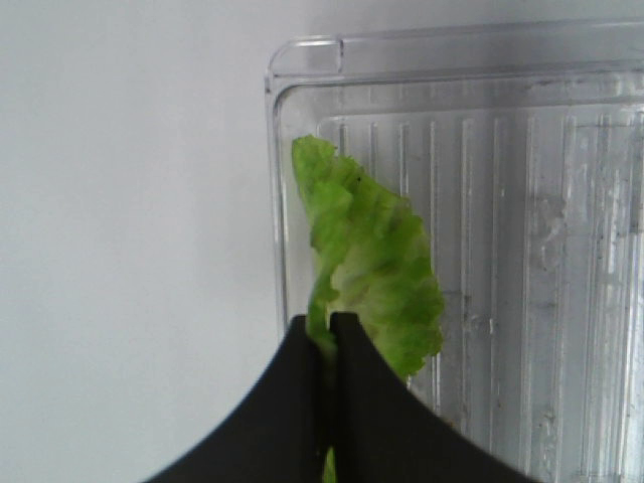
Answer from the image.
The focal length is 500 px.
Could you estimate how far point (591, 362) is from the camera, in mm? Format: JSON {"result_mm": 182}
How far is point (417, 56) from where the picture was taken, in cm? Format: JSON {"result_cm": 17}
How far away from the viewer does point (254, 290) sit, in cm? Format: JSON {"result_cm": 19}
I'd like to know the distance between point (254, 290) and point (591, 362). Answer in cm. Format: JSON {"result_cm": 13}
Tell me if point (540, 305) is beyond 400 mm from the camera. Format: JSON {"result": false}
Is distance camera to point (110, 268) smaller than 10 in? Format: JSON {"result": true}
